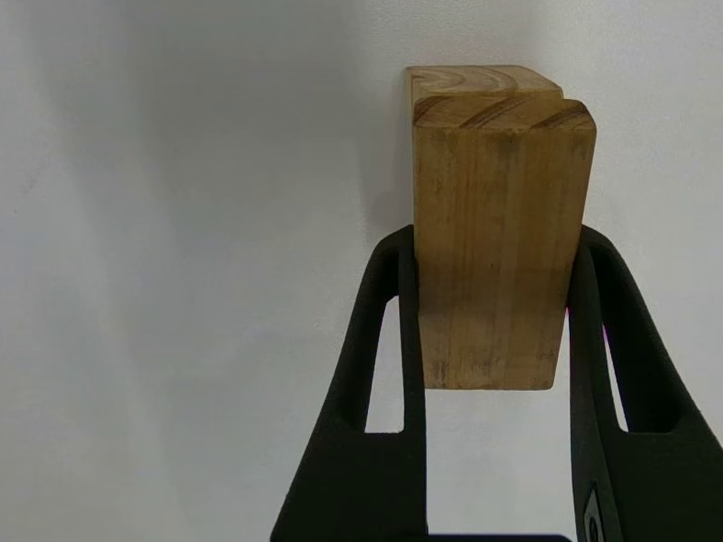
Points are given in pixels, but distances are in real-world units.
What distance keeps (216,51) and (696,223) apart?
0.161 metres

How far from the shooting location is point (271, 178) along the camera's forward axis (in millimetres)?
175

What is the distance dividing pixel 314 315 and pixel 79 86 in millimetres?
91

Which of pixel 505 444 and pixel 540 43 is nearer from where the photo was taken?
pixel 540 43

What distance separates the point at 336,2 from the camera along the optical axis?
15.7cm

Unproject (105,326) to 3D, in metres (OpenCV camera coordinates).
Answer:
(-0.077, 0.017, 0.190)

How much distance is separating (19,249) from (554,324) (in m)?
0.149

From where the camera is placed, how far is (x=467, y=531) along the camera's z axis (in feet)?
0.793

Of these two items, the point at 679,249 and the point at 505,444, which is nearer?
the point at 679,249

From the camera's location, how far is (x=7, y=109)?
0.163 meters

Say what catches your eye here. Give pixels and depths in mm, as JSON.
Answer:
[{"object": "rectangular block", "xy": [495, 214], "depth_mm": 112}]

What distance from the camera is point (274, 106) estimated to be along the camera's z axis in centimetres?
16.7

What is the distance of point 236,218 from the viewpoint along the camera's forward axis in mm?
179

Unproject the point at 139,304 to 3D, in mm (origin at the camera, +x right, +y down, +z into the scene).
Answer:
(-67, 10, 188)

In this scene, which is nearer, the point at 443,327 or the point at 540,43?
the point at 443,327

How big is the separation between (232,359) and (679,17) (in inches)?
6.81

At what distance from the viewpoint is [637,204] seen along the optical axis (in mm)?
187

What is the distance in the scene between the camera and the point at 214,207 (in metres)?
0.177
